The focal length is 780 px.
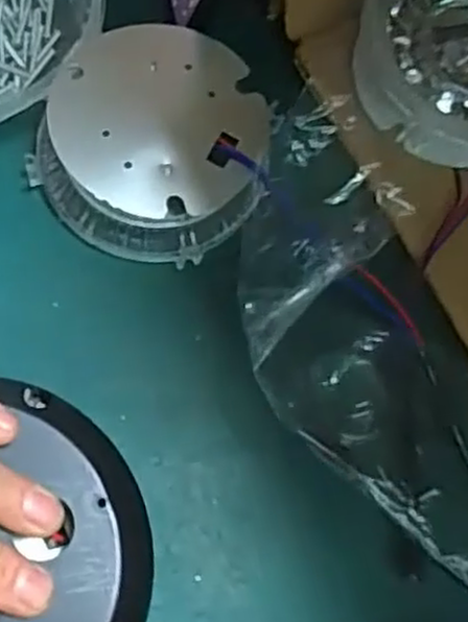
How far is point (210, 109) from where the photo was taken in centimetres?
36.4

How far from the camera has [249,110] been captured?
368mm

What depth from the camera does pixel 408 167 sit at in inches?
15.66

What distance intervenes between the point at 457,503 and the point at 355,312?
96 millimetres

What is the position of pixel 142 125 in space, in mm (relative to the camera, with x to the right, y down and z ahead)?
(-43, -85, 355)

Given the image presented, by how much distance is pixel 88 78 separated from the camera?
35.7 centimetres

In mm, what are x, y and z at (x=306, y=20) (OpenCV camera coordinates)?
(34, -147, 409)

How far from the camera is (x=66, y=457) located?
265 millimetres

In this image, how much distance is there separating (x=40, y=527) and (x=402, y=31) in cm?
29.6

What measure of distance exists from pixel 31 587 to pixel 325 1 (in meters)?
0.32

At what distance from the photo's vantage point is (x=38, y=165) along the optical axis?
36.7 cm

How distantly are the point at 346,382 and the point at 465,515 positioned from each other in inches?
3.03

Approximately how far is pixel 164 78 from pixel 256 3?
90 mm

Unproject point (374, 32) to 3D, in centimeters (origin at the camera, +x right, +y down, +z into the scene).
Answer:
(6.7, -13.8, 40.4)

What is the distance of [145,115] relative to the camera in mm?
357

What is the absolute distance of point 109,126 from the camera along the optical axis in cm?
35.0

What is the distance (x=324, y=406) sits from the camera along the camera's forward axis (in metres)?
0.37
